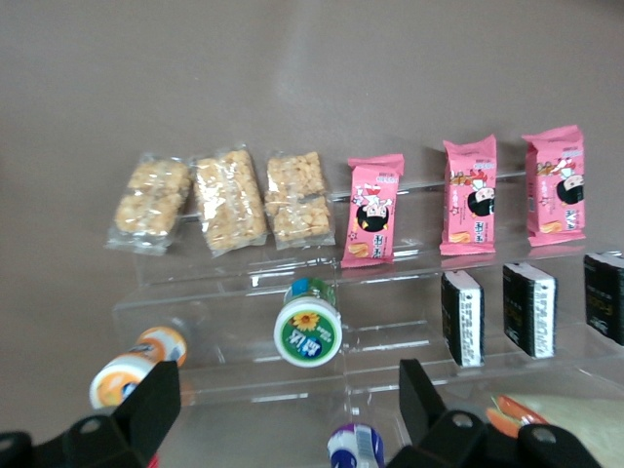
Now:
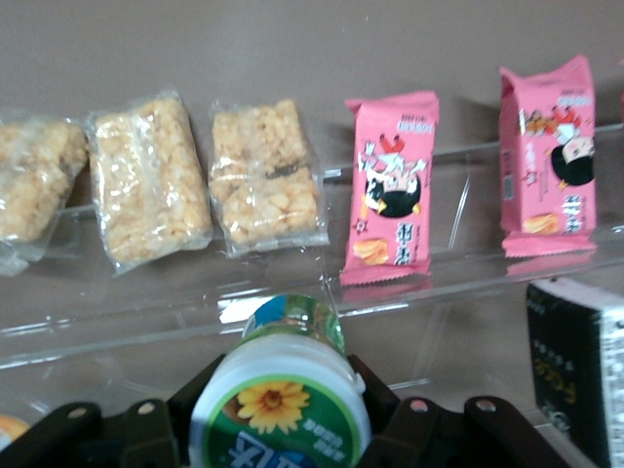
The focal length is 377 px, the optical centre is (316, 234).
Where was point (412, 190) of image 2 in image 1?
[384, 216]
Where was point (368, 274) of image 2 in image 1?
[356, 262]
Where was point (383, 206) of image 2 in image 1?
[366, 225]
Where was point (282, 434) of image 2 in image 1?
[308, 331]
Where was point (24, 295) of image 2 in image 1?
[153, 264]
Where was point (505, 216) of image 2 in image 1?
[444, 230]
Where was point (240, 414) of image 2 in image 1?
[293, 324]
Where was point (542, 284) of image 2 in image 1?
[448, 274]
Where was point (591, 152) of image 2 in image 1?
[492, 196]
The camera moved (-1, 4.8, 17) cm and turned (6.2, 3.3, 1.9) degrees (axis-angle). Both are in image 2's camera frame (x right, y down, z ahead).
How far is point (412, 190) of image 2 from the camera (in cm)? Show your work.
Match in image 1: (384, 216)
Lens distortion: small
Corrected for the turn = (384, 216) rotated by (-6.2, -3.3, -1.9) degrees = (362, 255)
Parallax in y = 255 - 190 = 65 px
Pixels from centre = 255 - 234 = 21 px
Depth = (focal length * move down - pixels from centre * move ahead) / parallax = (377 * 4.8 - 21 * 17) / 65 = (1809.6 - 357) / 65 = 1452.6 / 65 = 22.3 cm
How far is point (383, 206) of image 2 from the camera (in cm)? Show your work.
Match in image 1: (366, 225)
Lens distortion: small
Corrected for the turn = (366, 225) rotated by (-6.2, -3.3, -1.9) degrees = (345, 265)
Parallax in y = 265 - 206 = 59 px
Pixels from centre = 265 - 234 = 31 px
Depth = (focal length * move down - pixels from centre * move ahead) / parallax = (377 * 4.8 - 31 * 17) / 59 = (1809.6 - 527) / 59 = 1282.6 / 59 = 21.7 cm
